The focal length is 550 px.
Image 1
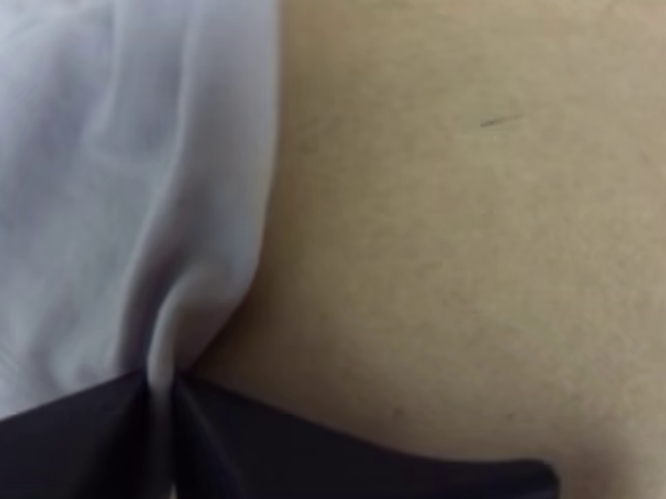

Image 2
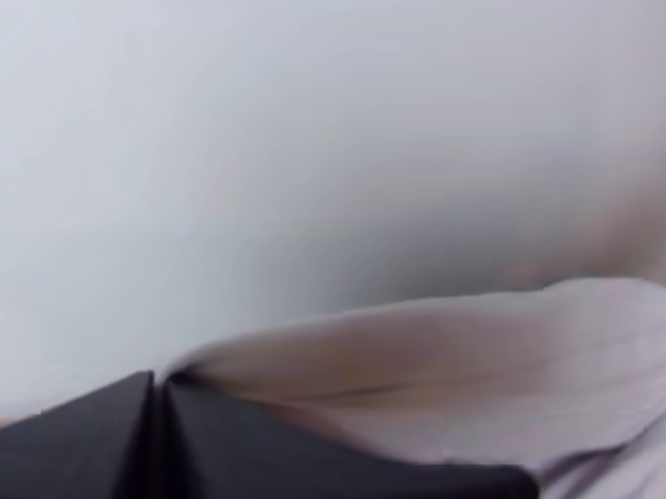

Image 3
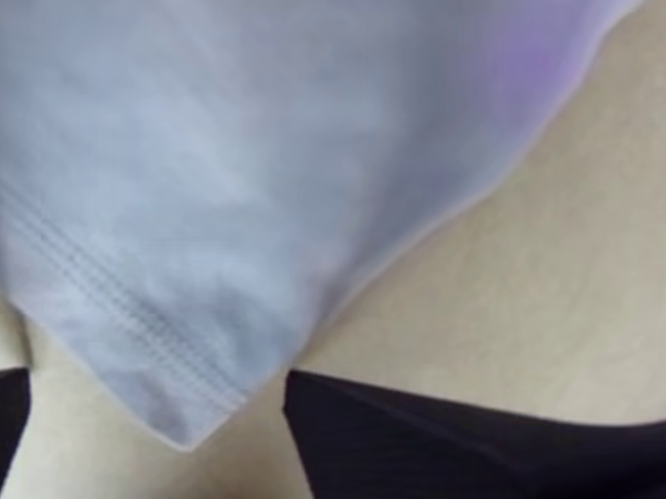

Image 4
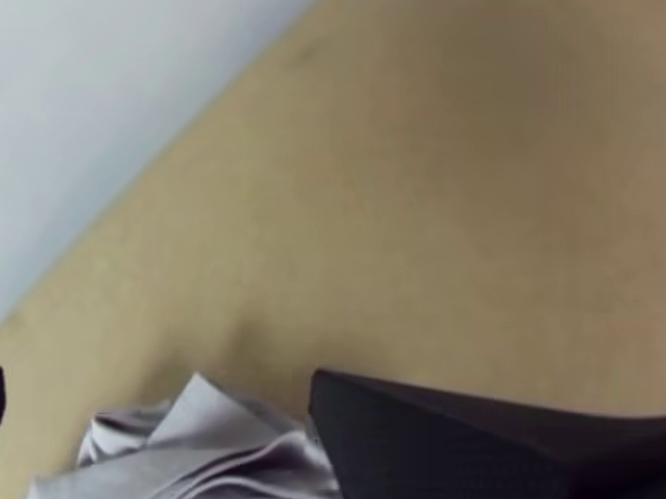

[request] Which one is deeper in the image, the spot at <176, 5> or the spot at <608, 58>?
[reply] The spot at <176, 5>.
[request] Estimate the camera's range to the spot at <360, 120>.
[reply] 338 millimeters.
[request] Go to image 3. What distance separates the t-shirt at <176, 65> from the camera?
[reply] 88 millimeters.
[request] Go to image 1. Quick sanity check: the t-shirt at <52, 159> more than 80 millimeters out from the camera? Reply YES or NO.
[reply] YES.
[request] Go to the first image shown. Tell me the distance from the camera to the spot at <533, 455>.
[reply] 94 millimeters.
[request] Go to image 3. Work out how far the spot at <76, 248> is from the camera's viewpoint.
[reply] 96 millimeters.
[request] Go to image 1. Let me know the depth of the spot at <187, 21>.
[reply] 146 millimeters.
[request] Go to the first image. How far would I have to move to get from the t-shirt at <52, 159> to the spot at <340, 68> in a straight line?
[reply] 84 millimeters.
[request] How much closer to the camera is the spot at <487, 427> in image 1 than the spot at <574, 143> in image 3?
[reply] 27 millimeters.
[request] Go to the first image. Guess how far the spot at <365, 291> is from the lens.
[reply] 115 millimeters.
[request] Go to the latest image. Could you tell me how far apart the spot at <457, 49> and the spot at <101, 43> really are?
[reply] 250 millimeters.
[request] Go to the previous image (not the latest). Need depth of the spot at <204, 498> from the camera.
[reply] 141 millimeters.
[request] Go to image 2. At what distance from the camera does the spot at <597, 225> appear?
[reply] 799 millimeters.
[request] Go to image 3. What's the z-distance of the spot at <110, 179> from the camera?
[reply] 92 millimeters.
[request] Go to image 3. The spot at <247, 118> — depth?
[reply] 96 millimeters.
